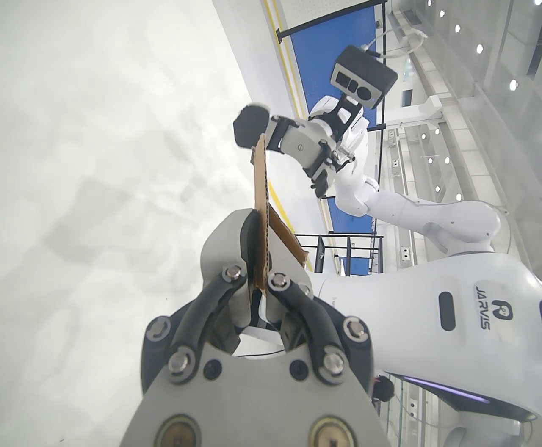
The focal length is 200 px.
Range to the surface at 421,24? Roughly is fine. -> ~170 in
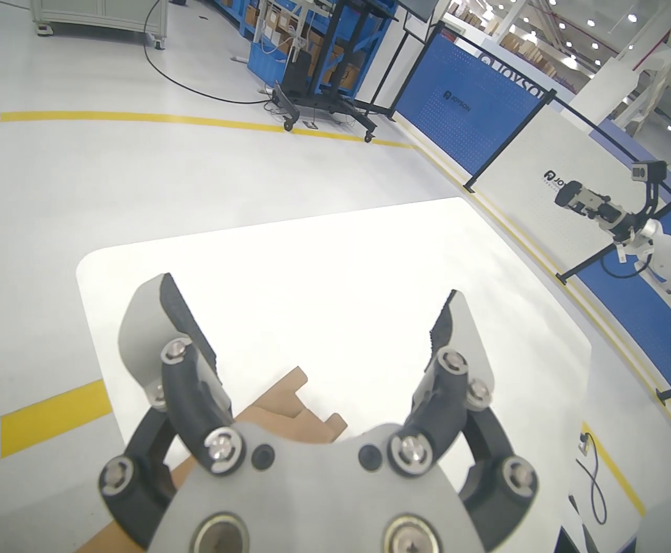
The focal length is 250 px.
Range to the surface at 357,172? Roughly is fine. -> ~80 in
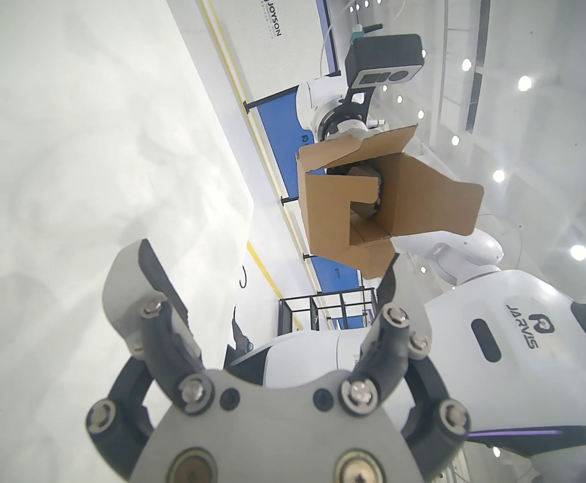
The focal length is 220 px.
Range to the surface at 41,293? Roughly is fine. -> ~7 in
